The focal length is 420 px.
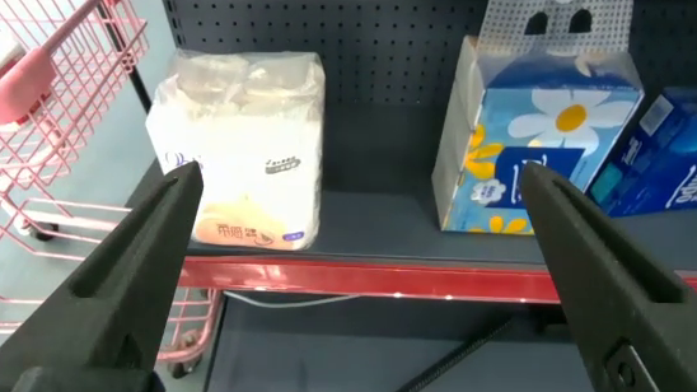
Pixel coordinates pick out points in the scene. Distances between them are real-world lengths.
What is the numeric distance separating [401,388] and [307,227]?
1.582ft

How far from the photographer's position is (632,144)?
19.19 inches

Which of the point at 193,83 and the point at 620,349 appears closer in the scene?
the point at 620,349

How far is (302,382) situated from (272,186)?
0.54 m

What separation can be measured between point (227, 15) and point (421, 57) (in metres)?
0.28

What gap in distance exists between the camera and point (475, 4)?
0.56m

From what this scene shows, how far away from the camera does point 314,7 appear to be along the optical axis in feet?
1.84

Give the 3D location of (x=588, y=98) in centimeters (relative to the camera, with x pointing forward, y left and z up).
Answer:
(36.8, -20.5, 8.4)

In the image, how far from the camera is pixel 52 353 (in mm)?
65

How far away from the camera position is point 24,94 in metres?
0.35

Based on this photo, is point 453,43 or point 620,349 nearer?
point 620,349

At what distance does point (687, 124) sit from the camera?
434 millimetres

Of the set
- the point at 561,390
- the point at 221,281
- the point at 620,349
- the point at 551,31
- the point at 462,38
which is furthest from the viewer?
the point at 561,390

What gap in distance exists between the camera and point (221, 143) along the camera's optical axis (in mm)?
382

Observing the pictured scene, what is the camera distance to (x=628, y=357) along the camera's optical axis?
8.2cm

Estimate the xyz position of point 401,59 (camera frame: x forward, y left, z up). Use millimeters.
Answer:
(613, -76, 200)

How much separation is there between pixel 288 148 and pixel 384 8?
29.0 centimetres

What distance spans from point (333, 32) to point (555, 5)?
30.4 centimetres

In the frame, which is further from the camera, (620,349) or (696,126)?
(696,126)

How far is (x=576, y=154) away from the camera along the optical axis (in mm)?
409

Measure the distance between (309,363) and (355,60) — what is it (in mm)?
575

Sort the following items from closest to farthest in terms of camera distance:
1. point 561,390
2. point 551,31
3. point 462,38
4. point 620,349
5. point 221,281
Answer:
1. point 620,349
2. point 551,31
3. point 221,281
4. point 462,38
5. point 561,390

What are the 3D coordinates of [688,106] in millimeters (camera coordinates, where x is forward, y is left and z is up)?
(435, -340, 90)
